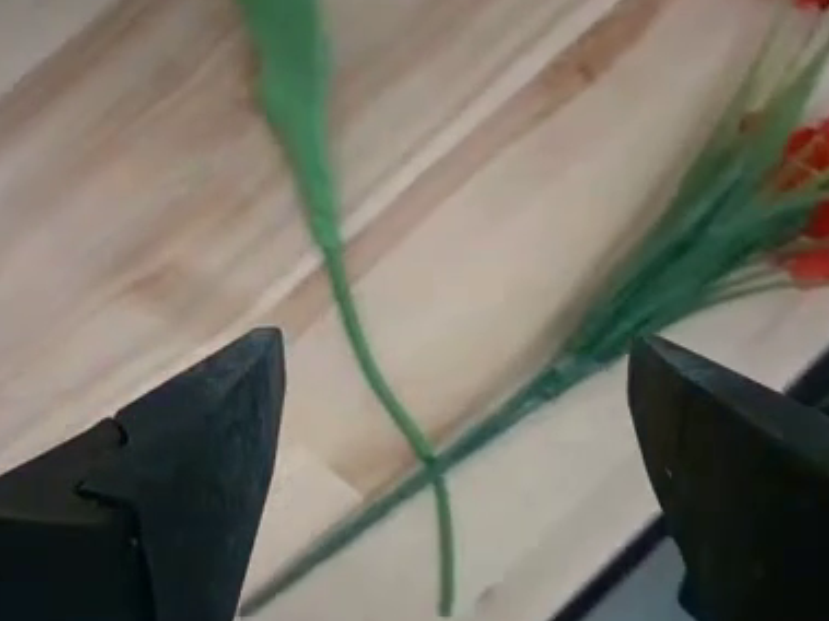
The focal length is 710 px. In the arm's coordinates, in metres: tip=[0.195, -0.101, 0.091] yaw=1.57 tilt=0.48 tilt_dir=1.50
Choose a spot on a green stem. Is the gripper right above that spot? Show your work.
Green stem: at (333, 252)
Where the gripper would land: (269, 195)
Gap right in the image ≈ 0.017 m
Gap up in the image ≈ -0.020 m
Image right, in the arm's axes = (cos(yaw), sin(yaw)) = (cos(1.57), sin(1.57)) = (0.001, 1.000)
Image up, in the arm's axes = (-sin(yaw), cos(yaw)) = (-1.000, 0.001)
Move = gap right × image right + gap up × image up = 0.017 × (0.001, 1.000) + (-0.020) × (-1.000, 0.001) = (0.020, 0.017) m
New position = tip + move = (0.195, -0.101) + (0.020, 0.017) = (0.215, -0.084) m
Distance to move = √(0.020² + 0.017²) = 0.026 m
Lined up (within 0.02 m)? 0.026 ≥ 0.02, so no
